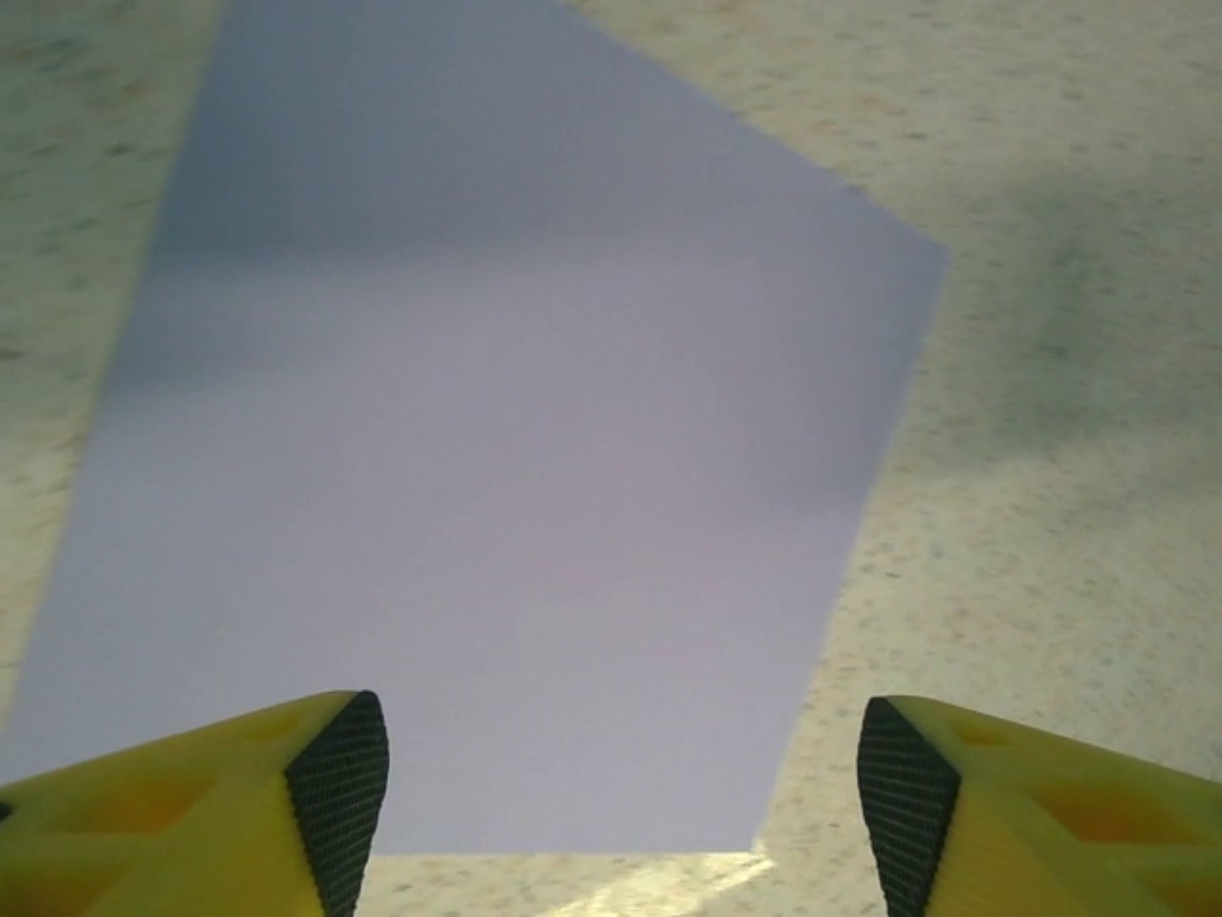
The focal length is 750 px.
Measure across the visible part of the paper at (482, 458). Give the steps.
Physical size ≈ 19.3 cm
Edges: (123, 341), (840, 575)
Size in the image = √((840 − 123)² + (575 − 341)²) = 754 px
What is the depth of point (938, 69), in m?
0.21
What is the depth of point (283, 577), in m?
0.15
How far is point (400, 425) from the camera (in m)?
0.16
